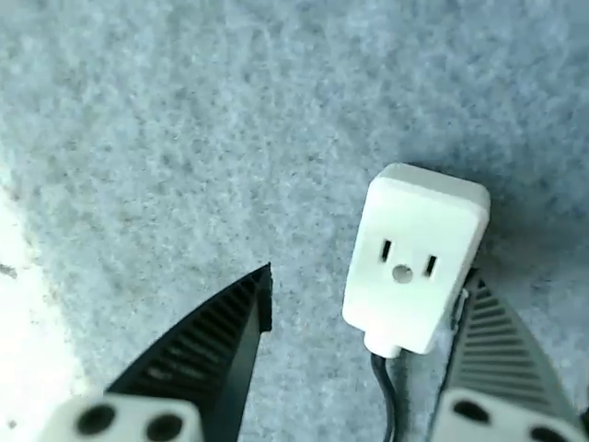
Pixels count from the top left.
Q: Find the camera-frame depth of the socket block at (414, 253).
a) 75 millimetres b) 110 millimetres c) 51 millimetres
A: b
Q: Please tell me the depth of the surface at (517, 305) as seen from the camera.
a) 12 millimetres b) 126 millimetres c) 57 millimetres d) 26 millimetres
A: b
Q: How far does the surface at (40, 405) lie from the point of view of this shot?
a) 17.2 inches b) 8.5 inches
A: b
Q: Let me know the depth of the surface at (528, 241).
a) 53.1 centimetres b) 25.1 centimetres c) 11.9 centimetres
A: c
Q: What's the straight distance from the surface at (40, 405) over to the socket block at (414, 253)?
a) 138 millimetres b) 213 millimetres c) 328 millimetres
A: b
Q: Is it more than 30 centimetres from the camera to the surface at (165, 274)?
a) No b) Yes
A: a
